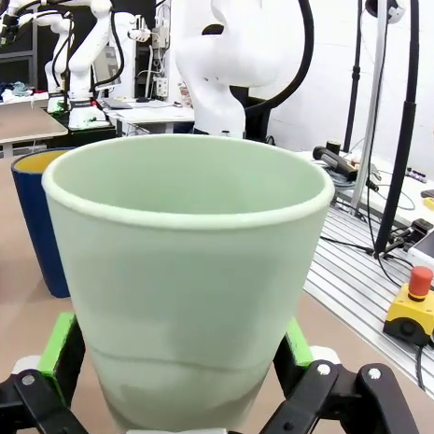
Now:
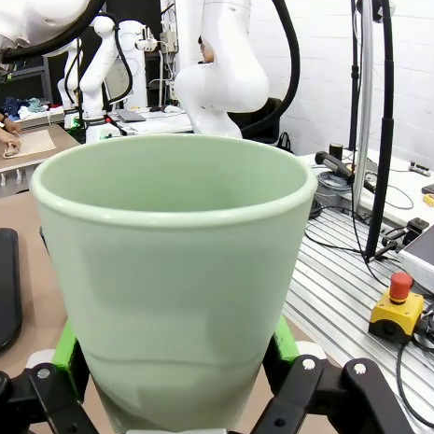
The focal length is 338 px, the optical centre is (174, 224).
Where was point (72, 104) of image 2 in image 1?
[57, 87]
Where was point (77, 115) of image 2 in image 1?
[61, 99]
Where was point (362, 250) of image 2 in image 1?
[366, 247]
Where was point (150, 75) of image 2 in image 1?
[139, 67]
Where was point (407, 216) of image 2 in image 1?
[410, 216]
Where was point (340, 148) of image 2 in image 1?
[337, 146]
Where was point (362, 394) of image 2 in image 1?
on the gripper
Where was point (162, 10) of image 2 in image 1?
[158, 2]
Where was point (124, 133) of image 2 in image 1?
[109, 119]
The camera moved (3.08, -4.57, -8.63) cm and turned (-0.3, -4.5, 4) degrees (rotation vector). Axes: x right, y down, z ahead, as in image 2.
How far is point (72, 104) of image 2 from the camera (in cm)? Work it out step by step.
Same point in image 1: (57, 87)
Lens distortion: too large to triangulate
Depth by eye ≈ 232.3 cm
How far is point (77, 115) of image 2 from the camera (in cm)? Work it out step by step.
Same point in image 1: (61, 99)
Lens distortion: too large to triangulate
Depth by eye ≈ 231.0 cm
